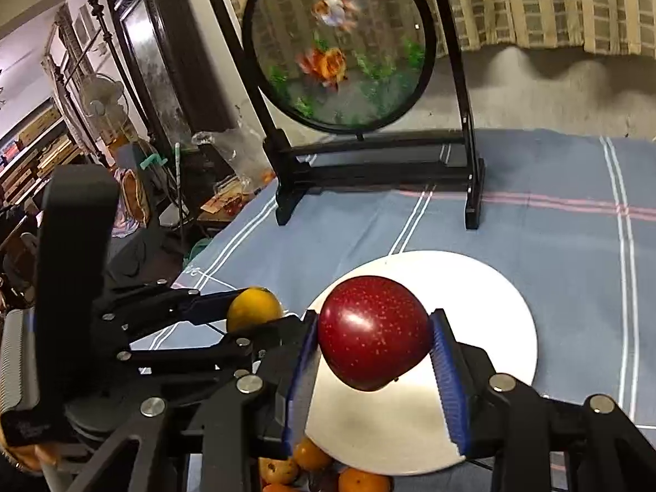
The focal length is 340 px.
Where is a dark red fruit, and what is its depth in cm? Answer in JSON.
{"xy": [374, 329], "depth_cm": 9.9}
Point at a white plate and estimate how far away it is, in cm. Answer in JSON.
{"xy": [392, 429], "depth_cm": 28.1}
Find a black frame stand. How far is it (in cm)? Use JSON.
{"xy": [297, 177], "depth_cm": 62.5}
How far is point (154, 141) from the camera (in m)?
1.67
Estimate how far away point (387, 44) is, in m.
0.40
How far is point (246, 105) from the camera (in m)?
1.50
